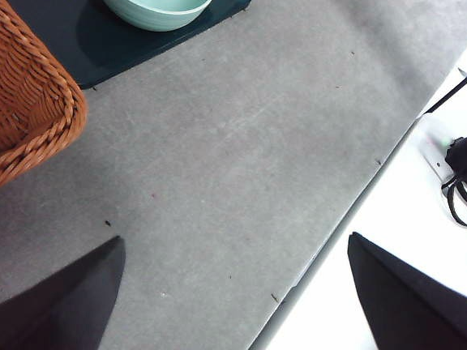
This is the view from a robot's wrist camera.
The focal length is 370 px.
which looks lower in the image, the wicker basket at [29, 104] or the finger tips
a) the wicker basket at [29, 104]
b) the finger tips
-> b)
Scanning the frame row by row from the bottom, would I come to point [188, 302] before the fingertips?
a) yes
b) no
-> a)
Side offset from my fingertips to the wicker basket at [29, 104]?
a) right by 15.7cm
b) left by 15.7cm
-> b)
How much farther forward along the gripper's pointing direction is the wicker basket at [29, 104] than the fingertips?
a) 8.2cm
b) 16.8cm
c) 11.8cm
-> b)
